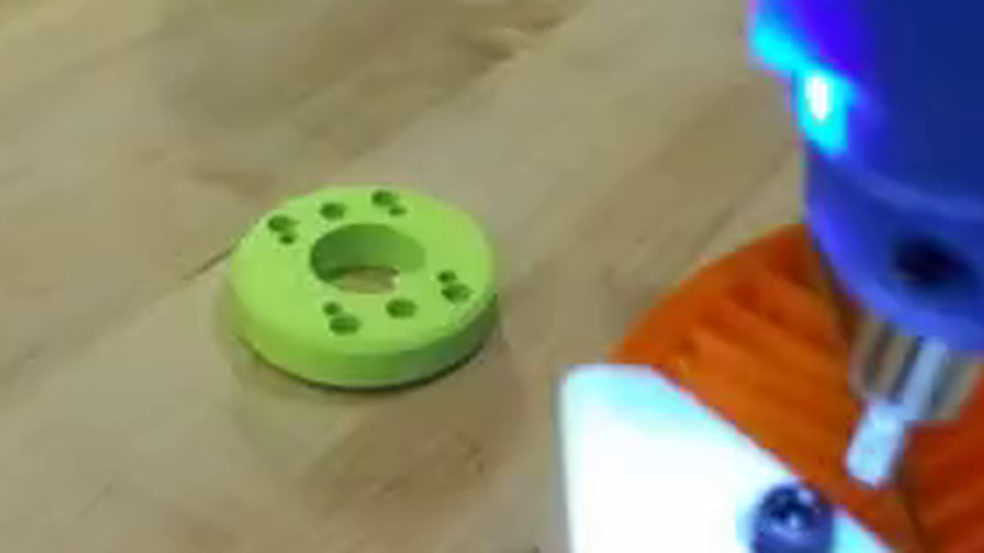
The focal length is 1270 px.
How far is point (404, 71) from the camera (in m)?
0.566
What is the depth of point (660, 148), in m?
0.528
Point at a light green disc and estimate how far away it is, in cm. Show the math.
Position in the image: (365, 260)
Edges: (232, 287), (495, 287)
Size in the image = 495 - 232 = 263 px
Physical size ≈ 8.5 cm
Depth = focal length × physical size / size in the image = 1270 × 8.5 / 263 = 41.0 cm
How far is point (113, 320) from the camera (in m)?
0.424
